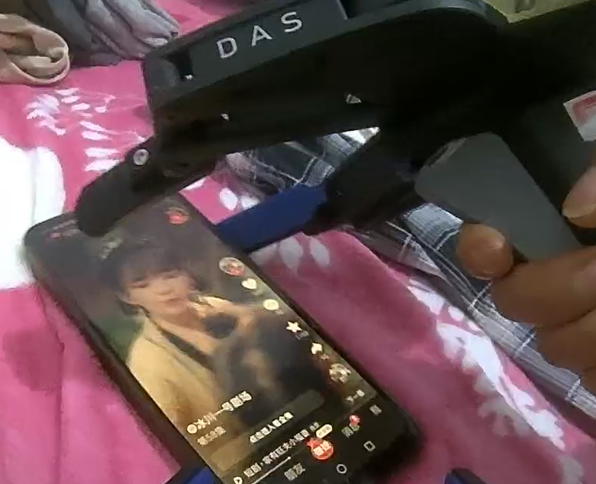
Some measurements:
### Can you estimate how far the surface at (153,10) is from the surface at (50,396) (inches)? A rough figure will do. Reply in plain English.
I get 15 in.

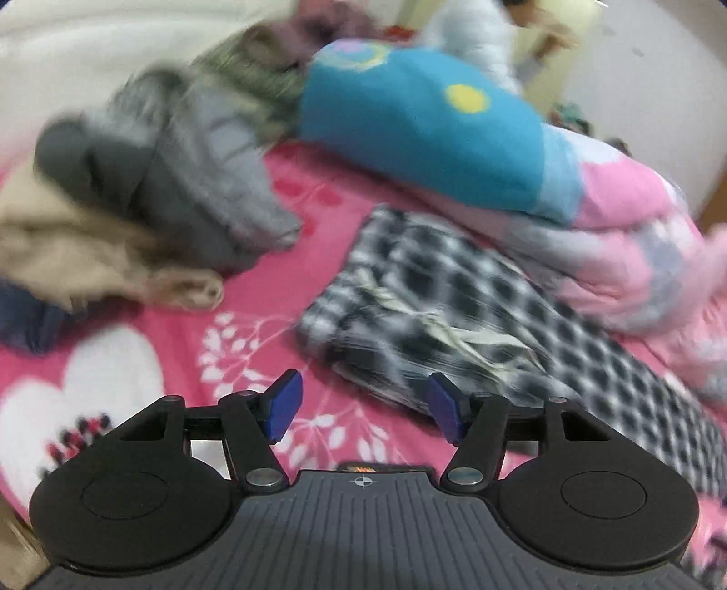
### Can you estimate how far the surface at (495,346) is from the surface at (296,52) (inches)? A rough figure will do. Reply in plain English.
I get 26 in.

